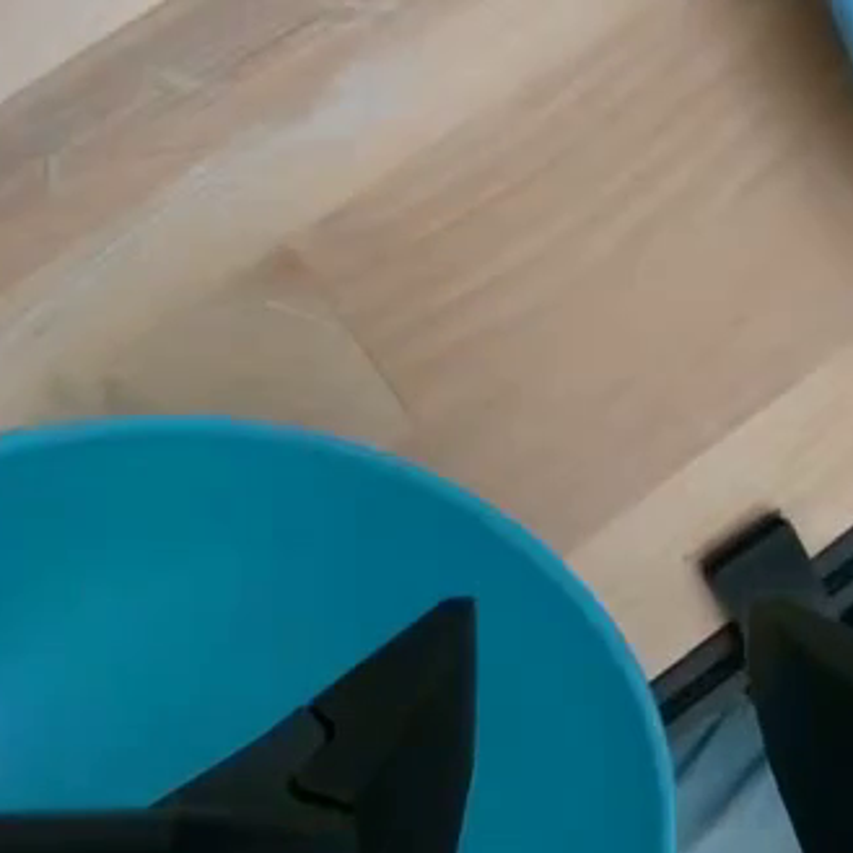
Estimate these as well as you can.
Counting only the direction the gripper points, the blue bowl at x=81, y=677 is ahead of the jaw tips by 0.05 m.
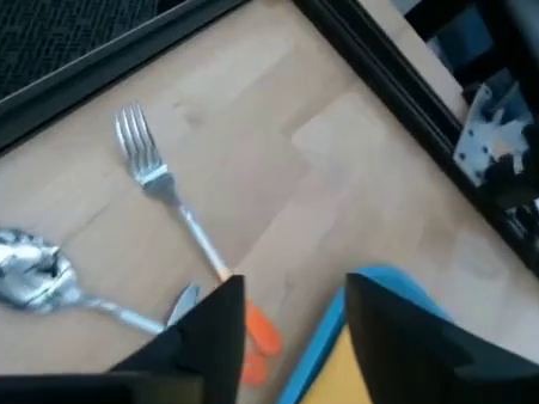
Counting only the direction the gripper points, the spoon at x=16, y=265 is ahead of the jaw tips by 0.08 m.
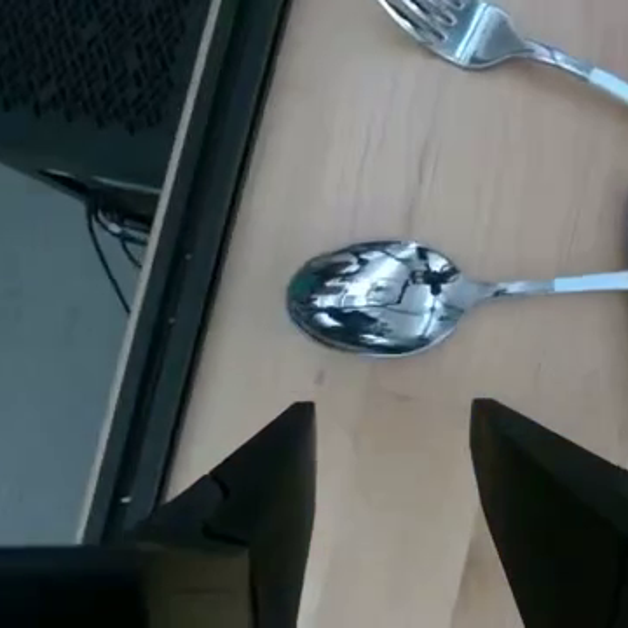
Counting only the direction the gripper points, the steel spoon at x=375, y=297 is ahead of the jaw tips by 0.08 m.
